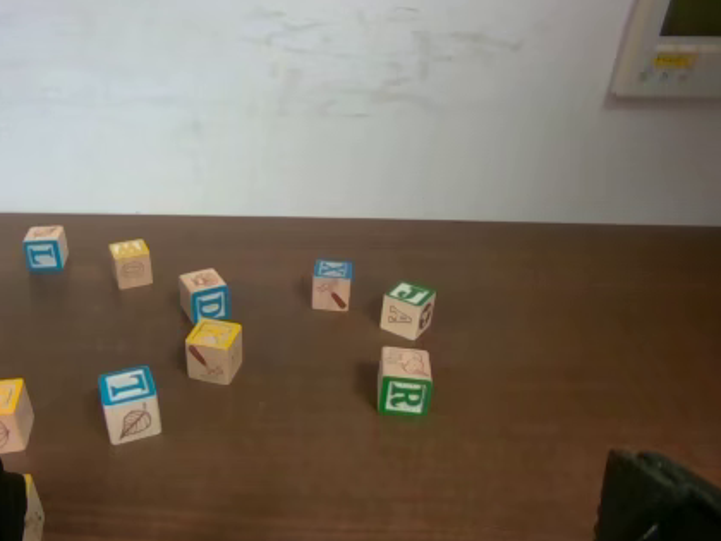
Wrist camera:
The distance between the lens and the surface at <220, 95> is 21.9 inches.
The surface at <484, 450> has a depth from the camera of 13.5 inches.
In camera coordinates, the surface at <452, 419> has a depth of 14.3 inches.
